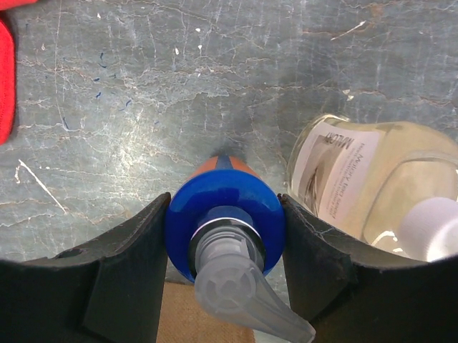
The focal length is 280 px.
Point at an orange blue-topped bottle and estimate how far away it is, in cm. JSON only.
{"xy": [225, 193], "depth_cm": 12.1}
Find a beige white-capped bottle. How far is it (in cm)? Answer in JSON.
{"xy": [381, 181], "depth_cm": 13.4}
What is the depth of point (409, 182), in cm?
12.4
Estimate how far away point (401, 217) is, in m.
0.120
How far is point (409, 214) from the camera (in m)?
0.117
